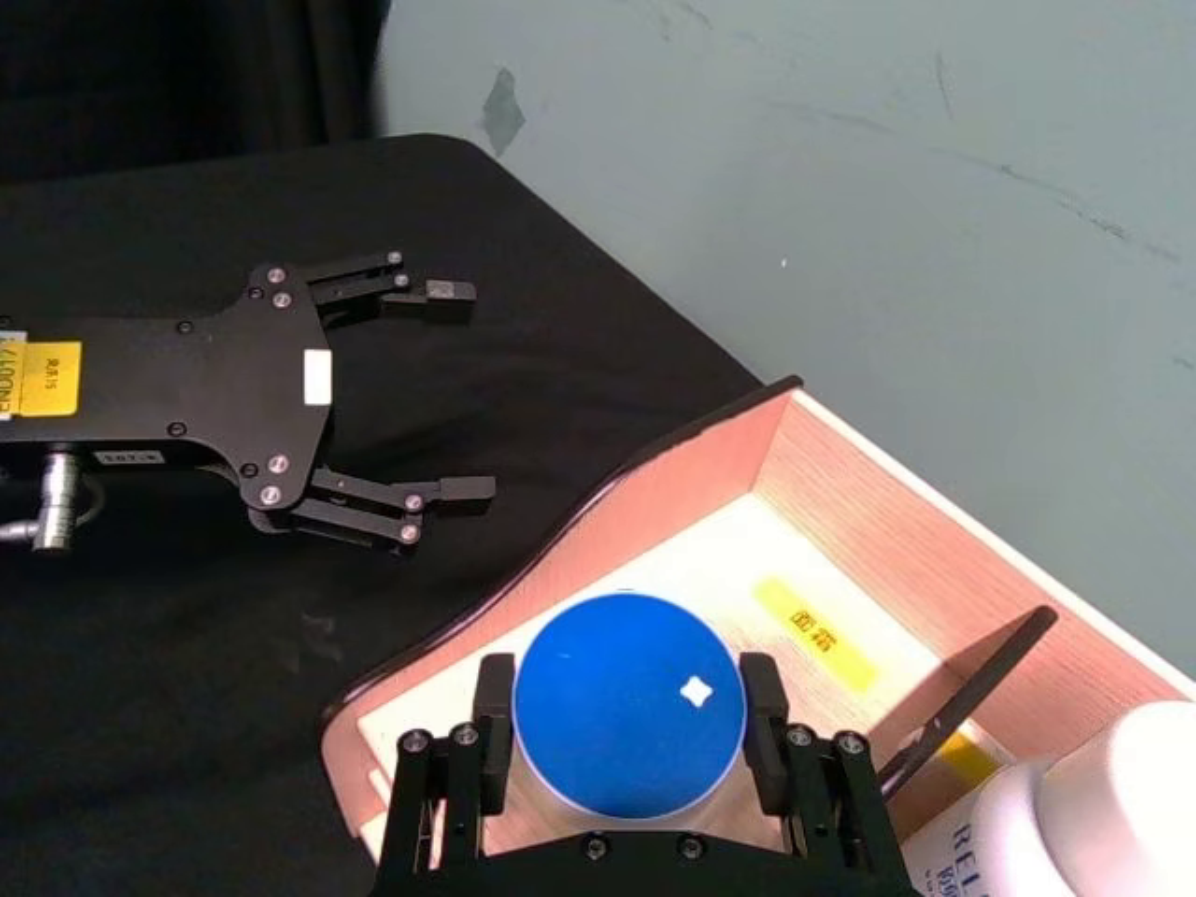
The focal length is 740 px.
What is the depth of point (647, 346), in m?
0.51
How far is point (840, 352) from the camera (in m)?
0.44
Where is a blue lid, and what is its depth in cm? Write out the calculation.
Pixel: (628, 690)
Opposite edges: (514, 705), (744, 705)
Span in pixels = 744 − 514 = 230 px
Real span ≈ 4.6 cm
Distance from the camera = focal length × real span ÷ span in pixels = 740 × 4.6 ÷ 230 = 14.8 cm
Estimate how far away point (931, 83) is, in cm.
34.5
